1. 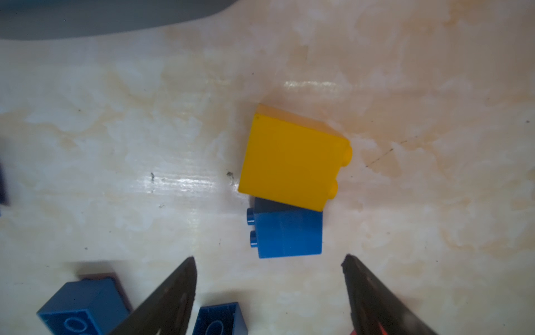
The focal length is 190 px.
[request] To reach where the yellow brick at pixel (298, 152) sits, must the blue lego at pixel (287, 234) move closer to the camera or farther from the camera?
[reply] closer
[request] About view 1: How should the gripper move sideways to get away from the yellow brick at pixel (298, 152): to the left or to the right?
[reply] left
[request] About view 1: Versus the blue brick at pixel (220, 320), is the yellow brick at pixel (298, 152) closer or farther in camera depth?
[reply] closer
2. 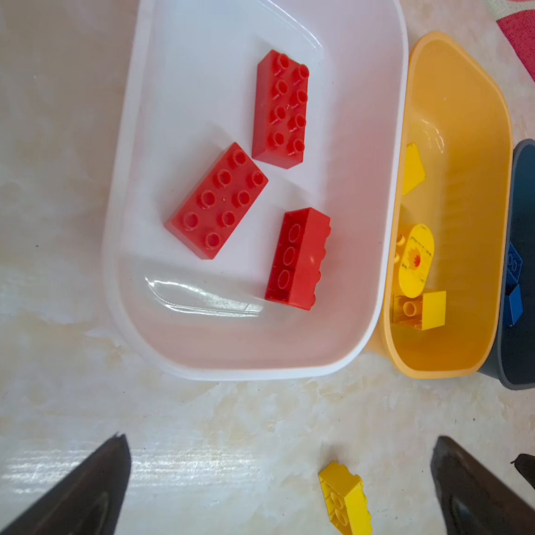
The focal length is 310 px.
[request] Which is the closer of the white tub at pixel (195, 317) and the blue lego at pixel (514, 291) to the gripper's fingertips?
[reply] the white tub
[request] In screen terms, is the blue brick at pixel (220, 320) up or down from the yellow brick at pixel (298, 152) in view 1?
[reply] down
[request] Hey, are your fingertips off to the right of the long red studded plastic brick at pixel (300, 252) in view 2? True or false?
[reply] false
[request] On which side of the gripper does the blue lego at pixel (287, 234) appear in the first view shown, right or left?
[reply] right
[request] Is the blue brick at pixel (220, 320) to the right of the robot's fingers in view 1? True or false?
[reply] false
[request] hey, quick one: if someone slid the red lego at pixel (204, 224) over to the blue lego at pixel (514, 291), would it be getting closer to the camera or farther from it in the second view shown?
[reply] farther
